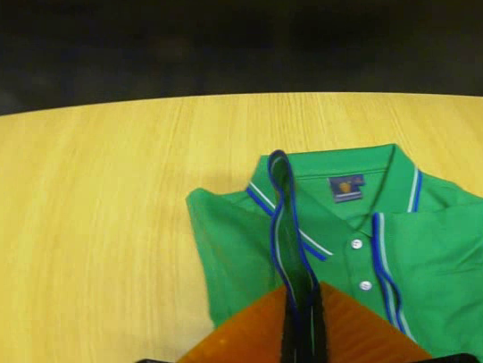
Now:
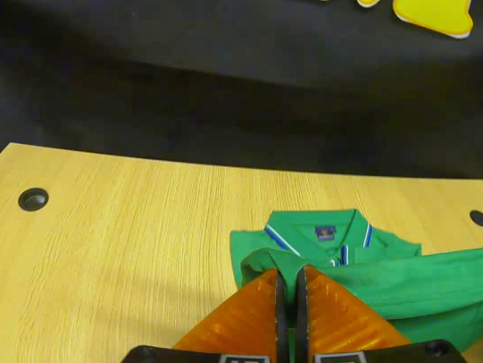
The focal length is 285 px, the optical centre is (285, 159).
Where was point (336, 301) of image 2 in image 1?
on the gripper
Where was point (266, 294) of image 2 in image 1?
on the gripper
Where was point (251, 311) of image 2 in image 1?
on the gripper
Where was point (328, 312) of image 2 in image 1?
on the gripper
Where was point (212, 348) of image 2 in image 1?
on the gripper
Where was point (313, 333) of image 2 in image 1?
on the gripper
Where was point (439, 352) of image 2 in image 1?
on the gripper
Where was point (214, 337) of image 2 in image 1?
on the gripper
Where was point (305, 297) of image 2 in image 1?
on the gripper
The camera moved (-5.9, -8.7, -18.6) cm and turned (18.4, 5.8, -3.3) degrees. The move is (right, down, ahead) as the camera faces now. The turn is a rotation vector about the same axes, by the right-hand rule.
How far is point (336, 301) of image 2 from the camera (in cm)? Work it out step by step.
In image 1: it moves with the camera, so can't triangulate
Depth ≈ 10.7 cm
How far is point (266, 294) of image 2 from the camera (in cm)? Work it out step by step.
In image 1: it moves with the camera, so can't triangulate
Depth ≈ 11.4 cm
